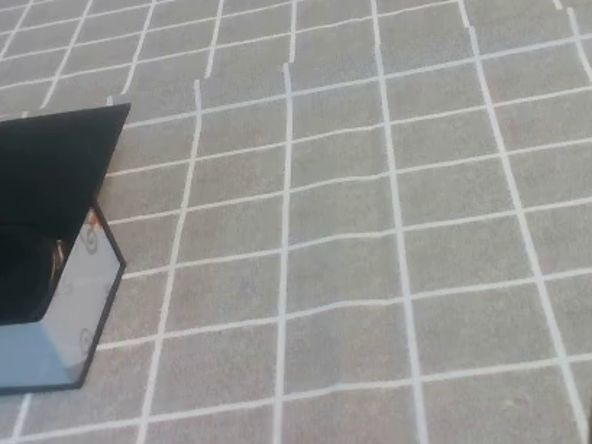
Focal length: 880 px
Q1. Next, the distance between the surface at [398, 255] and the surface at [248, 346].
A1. ~7 cm

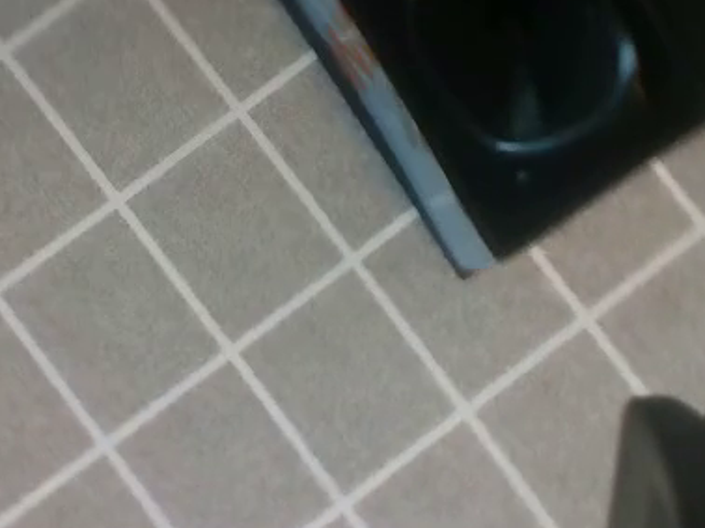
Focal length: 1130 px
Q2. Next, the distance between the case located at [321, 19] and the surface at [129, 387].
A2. ~10 cm

